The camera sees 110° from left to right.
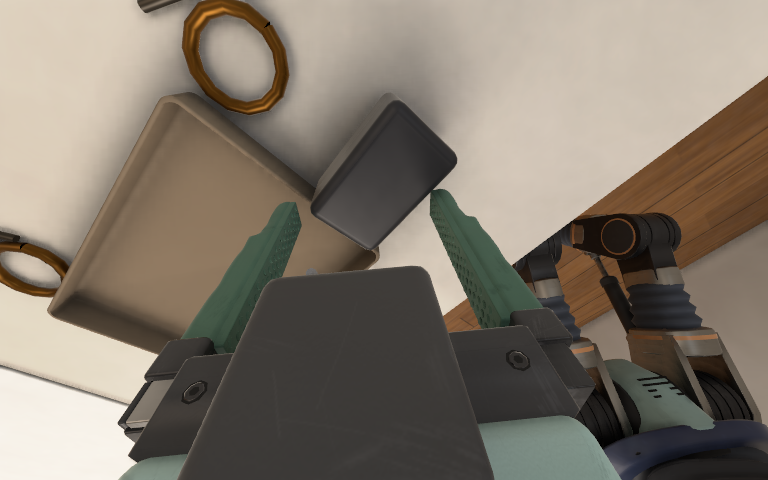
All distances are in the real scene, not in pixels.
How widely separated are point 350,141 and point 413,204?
5.6 centimetres

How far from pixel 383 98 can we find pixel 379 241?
83 millimetres

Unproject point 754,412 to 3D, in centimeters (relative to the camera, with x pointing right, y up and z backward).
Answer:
(68.6, -32.0, -50.1)

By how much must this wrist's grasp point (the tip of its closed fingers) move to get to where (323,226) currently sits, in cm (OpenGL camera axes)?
(-3.6, -0.9, -4.7)

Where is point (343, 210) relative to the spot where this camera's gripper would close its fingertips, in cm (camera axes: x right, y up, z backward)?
(-1.2, -0.3, 1.1)

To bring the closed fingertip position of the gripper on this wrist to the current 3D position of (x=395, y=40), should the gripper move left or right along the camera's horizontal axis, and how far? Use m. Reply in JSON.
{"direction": "right", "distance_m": 0.018}

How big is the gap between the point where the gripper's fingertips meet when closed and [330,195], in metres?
0.03

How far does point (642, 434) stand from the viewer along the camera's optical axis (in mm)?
442

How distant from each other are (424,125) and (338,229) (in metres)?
0.07

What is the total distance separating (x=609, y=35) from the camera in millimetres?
162

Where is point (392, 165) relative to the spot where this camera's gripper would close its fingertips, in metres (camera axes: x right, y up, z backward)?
(0.016, 0.020, 0.023)

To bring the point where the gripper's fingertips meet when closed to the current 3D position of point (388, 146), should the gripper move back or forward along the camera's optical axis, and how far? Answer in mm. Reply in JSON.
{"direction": "back", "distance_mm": 29}

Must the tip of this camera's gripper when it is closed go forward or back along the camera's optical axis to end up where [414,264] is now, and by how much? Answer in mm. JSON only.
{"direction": "forward", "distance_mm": 80}

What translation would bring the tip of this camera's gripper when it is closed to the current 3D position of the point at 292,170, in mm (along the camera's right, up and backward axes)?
(-51, 28, -19)

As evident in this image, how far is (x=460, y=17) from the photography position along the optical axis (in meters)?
0.15

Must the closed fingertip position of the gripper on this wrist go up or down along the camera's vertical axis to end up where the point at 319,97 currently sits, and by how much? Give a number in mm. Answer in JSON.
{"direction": "up", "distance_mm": 69}

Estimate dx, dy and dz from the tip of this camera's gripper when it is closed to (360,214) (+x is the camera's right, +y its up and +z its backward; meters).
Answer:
(-0.002, -0.005, 0.009)

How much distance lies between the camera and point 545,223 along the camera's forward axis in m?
0.23

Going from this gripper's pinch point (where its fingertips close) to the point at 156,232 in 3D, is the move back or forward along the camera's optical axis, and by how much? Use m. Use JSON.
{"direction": "forward", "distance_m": 0.038}

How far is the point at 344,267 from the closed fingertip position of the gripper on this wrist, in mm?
86
